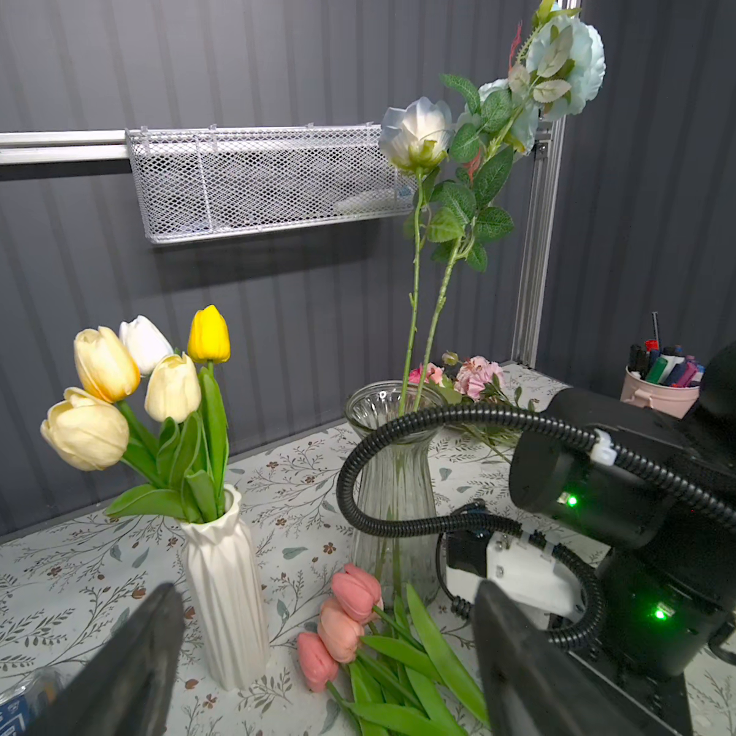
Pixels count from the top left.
Prompt: Where is the coral-pink tulip at x=321, y=668 left-right relative to the gripper fingers, and how far? (Unit: m) Use a full sentence.
Response: Centering the tool tip on the coral-pink tulip at x=321, y=668 calls for a sideways translation of 0.002 m left.

Prompt: Which one, up or down in the camera frame, makes the tool point straight at the coral-pink tulip at x=321, y=668? Use a full sentence.
Response: For the fingers to point right at the coral-pink tulip at x=321, y=668, the wrist-cam view says move down.

Prompt: The white vase is on the left or the right of the end effector? Tell me briefly.
Response: The white vase lies to the gripper's left.

Prompt: Looking down the gripper's axis, how far ahead of the tips is the coral-pink tulip at x=321, y=668? (Unit: m) Use a full sentence.
Response: The fingertips would draw level with the coral-pink tulip at x=321, y=668 after a forward move of 0.151 m.

